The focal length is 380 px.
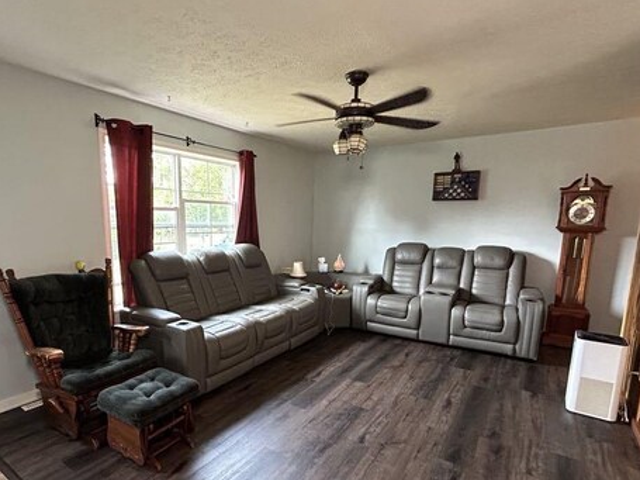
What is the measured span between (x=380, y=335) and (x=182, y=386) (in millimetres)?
2890

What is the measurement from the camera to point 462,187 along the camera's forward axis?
16.5ft

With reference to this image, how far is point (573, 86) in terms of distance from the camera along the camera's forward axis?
328cm

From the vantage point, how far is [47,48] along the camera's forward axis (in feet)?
7.26

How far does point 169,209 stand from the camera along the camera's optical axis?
146 inches

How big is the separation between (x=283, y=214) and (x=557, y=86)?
319 centimetres

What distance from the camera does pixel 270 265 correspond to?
17.0 ft

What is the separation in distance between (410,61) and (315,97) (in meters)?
0.73

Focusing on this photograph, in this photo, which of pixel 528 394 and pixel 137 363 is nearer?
pixel 137 363

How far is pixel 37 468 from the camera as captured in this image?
1811mm

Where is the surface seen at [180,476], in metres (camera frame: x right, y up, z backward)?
(-0.75, -1.27, -1.86)

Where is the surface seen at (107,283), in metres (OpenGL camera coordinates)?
(-1.63, -0.33, -2.72)

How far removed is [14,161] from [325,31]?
7.16 ft

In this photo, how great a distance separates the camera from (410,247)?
5056 millimetres

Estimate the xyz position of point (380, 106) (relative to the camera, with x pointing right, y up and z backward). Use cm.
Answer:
(37, 86, -268)

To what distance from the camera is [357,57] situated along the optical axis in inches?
99.7

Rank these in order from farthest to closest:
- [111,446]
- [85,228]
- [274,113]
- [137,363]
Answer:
[274,113] > [85,228] > [137,363] > [111,446]

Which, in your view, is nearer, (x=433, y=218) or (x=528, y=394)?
(x=528, y=394)

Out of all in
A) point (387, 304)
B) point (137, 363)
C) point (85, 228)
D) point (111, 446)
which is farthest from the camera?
point (387, 304)

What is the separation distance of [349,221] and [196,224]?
247 centimetres

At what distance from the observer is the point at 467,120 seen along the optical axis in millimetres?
4191

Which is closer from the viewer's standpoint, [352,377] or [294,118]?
[352,377]

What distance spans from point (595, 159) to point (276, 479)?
451cm
